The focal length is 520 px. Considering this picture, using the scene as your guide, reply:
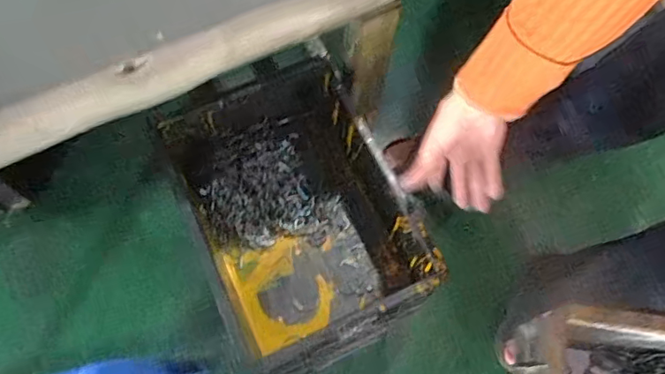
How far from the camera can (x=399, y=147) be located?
112.2cm

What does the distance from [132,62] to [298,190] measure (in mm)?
305

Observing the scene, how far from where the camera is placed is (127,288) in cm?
101.5

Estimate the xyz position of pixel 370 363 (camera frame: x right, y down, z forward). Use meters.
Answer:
(0.074, 0.345, 1.006)

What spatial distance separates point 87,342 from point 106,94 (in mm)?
669

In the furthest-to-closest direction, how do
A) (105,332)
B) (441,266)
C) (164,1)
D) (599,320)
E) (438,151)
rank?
(105,332) → (164,1) → (441,266) → (438,151) → (599,320)

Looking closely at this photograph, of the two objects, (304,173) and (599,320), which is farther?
(304,173)

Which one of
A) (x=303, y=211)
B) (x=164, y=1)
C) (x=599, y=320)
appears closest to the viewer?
(x=599, y=320)

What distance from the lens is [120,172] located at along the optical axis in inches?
39.67

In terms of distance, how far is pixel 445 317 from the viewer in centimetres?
103.0

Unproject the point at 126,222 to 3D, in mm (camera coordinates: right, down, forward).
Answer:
(-403, 70, 1022)

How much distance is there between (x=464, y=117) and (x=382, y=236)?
25.0 centimetres

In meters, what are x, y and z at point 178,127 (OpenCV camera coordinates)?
(-0.198, -0.077, 0.675)

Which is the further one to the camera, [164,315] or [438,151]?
[164,315]

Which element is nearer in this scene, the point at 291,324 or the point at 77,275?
the point at 291,324

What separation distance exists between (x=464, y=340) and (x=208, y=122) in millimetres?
653

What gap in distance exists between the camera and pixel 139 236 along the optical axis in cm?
103.1

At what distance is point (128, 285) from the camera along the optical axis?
3.337ft

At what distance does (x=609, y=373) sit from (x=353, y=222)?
35.8 centimetres

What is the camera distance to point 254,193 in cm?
71.5

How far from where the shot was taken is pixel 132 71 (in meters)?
0.480

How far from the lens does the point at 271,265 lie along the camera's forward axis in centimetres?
70.0

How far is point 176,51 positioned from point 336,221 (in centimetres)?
32.8
